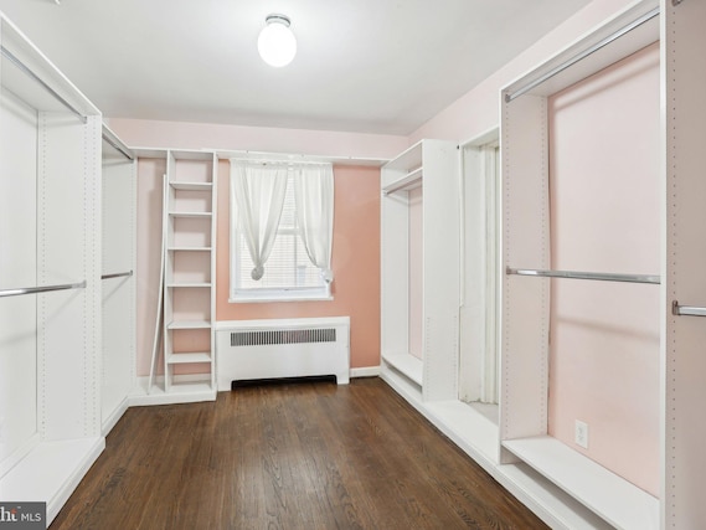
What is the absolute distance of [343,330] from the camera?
13.8ft

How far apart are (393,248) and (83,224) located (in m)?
2.79

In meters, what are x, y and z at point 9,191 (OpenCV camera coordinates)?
(-1.86, -0.40, 2.32)

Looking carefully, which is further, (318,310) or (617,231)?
(318,310)

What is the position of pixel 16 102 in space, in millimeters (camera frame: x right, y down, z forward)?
(-1859, -900, 2364)

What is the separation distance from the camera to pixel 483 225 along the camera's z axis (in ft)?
10.9

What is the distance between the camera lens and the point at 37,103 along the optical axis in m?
2.45

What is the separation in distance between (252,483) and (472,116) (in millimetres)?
3009

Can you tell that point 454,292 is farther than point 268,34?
Yes

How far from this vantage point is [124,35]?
8.31 feet

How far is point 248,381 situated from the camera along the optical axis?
421cm

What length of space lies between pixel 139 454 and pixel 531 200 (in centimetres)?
286

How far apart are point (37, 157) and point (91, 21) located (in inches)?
33.6

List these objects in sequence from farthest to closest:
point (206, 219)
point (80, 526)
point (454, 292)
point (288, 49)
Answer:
1. point (206, 219)
2. point (454, 292)
3. point (288, 49)
4. point (80, 526)

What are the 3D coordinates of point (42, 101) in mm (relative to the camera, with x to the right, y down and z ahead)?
(-1752, -926, 2413)

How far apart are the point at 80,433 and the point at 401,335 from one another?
2.87 m

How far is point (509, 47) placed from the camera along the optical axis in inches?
106

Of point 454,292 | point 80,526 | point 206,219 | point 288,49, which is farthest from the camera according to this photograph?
point 206,219

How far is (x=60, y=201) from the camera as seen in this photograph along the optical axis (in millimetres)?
2597

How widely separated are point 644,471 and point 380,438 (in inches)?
60.3

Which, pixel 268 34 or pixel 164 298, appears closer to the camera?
pixel 268 34

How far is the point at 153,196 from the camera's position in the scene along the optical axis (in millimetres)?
3989

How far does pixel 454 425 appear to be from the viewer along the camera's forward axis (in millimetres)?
2930
